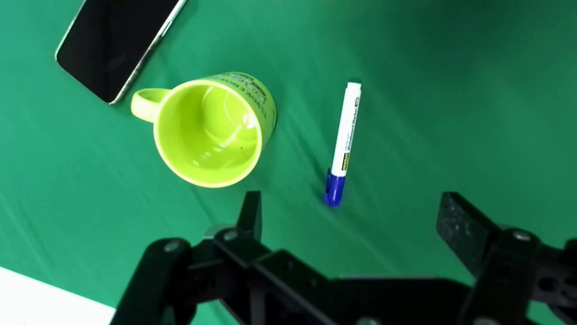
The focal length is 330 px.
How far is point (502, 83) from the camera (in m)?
0.312
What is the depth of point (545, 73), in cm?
30.6
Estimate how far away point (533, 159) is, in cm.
33.4
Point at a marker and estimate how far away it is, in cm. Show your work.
Location: (344, 140)
Edges: (330, 206), (355, 82)
Span in pixels = √((355 − 330)² + (206 − 82)²) = 126 px
Actual span ≈ 13.3 cm
Depth = focal length × actual span ÷ span in pixels = 330 × 13.3 ÷ 126 = 34.8 cm
